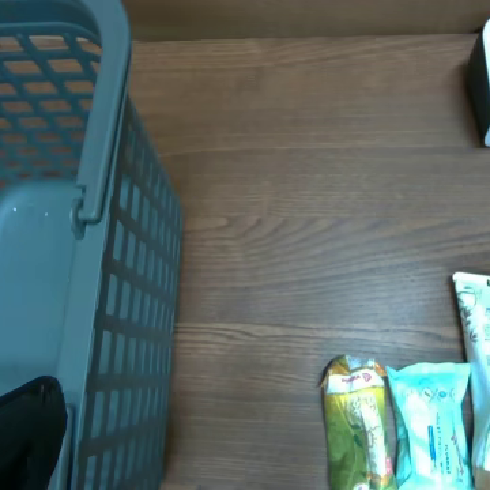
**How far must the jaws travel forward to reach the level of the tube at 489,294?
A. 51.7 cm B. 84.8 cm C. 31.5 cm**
C

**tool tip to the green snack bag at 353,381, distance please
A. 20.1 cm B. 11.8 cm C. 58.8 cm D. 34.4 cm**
D

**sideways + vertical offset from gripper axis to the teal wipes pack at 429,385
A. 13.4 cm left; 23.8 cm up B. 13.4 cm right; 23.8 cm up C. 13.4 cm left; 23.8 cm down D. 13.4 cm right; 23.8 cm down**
D

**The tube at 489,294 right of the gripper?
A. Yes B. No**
A

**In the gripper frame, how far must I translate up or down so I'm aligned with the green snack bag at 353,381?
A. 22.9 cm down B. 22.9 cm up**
A

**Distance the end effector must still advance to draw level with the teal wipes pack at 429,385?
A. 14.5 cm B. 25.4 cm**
B

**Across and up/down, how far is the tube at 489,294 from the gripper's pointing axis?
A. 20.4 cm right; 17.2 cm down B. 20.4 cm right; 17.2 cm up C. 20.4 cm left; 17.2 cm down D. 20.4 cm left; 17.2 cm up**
A

